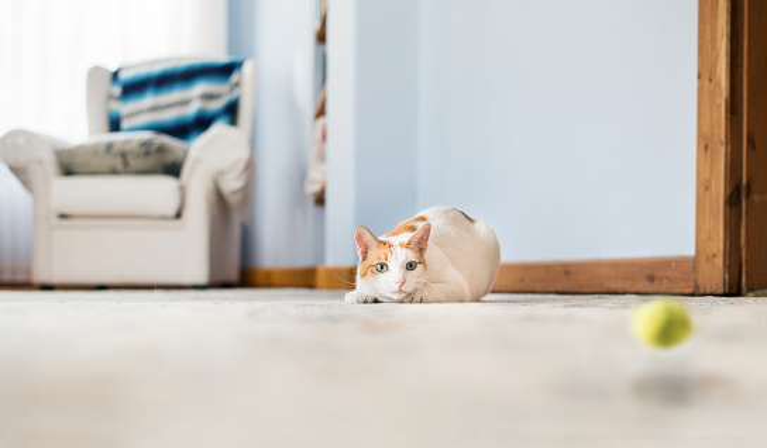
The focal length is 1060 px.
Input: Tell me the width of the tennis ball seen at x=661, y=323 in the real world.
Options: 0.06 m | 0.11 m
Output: 0.06 m
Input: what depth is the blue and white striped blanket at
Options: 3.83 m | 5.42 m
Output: 3.83 m
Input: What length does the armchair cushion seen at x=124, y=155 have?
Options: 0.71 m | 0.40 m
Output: 0.40 m
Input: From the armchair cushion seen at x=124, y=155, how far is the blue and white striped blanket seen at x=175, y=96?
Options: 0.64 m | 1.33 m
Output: 0.64 m
